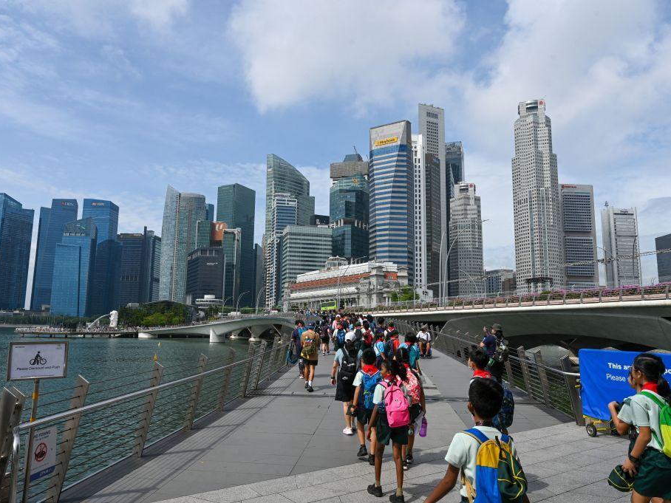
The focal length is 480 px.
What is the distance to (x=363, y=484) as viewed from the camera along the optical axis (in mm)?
5793

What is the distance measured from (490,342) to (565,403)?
7.30m

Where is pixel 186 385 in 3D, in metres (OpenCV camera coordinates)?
(-7.61, 6.89, 24.27)

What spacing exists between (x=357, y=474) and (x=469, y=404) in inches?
128

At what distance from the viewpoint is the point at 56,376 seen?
6306mm

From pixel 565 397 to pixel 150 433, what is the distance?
15595 millimetres

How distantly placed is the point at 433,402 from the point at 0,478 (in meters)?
8.69

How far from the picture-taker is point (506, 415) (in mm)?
5592

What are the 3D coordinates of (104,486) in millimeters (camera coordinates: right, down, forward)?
(-2737, 2789, 5615)

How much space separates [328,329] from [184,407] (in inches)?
372

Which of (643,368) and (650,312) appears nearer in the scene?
(643,368)

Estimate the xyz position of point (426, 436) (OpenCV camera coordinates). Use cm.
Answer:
(155, 315, 816)

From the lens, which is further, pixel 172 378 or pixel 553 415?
pixel 172 378

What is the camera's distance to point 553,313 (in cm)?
3547

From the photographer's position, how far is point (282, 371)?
687 inches

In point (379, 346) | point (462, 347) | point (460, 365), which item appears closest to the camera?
point (379, 346)

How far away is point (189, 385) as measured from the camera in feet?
78.4

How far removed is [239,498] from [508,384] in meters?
8.91

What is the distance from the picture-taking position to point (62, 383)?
26.7 meters

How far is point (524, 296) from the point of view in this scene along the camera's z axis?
4012cm

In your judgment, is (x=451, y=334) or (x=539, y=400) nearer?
(x=539, y=400)

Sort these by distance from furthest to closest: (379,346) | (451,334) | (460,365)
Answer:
1. (451,334)
2. (460,365)
3. (379,346)

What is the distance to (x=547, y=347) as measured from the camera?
57657 mm
